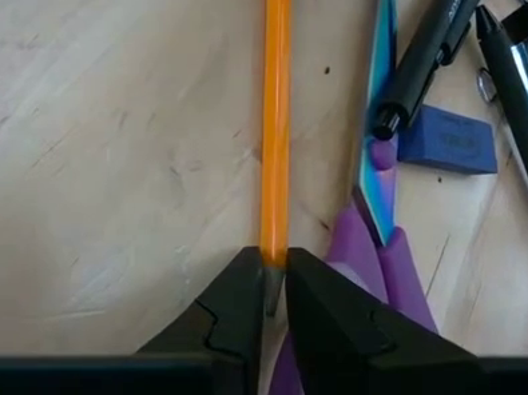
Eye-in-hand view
In the gripper frame, where vertically is the black pen located at (495,44) compared with the gripper's line of pointing? up by 0.052 meters
how far do the fingers have to go forward to get to the black pen located at (495,44) 0.095 meters
Looking at the image, is the black pen located at (495,44) situated on the gripper's left or right? right
lateral offset of the purple-handled scissors from the gripper fingers? right by 0.029 meters
